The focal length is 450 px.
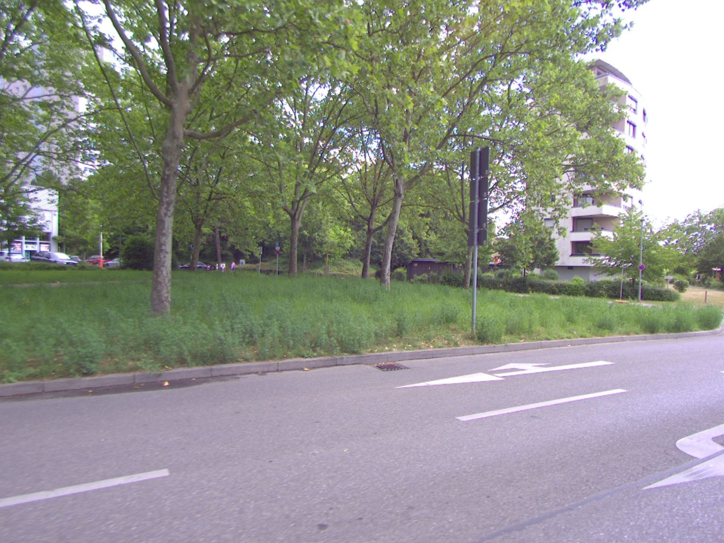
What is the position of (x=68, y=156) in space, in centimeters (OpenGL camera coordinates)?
(-1437, 541, -2119)

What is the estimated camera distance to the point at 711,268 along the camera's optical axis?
70096 millimetres

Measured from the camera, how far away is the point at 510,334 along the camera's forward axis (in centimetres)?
991

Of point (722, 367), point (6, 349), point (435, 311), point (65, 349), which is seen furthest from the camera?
point (435, 311)

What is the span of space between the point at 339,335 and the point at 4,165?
25910 mm

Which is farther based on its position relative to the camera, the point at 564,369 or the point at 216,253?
the point at 216,253

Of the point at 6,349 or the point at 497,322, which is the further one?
the point at 497,322

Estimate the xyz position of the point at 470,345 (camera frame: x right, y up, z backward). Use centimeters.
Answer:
(209, -139, -885)

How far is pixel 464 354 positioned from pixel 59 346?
6.55 meters

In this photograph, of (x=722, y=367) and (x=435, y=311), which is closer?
(x=722, y=367)

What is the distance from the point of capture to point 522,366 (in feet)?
24.8

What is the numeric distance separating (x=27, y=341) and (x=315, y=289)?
869 centimetres

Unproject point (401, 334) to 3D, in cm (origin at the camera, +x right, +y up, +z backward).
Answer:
(79, -122, -914)

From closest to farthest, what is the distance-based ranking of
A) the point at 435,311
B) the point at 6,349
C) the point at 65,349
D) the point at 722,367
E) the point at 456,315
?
the point at 6,349 → the point at 65,349 → the point at 722,367 → the point at 435,311 → the point at 456,315

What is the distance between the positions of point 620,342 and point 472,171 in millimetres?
5165

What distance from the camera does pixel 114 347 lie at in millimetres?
6279

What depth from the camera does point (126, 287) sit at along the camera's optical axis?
12.8m

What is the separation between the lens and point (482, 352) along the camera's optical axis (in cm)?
864

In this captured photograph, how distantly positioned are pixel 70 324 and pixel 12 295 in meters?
6.86

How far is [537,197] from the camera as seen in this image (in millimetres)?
21999

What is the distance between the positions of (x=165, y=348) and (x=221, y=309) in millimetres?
3321

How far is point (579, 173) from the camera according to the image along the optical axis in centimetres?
1924

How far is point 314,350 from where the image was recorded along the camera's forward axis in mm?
7417
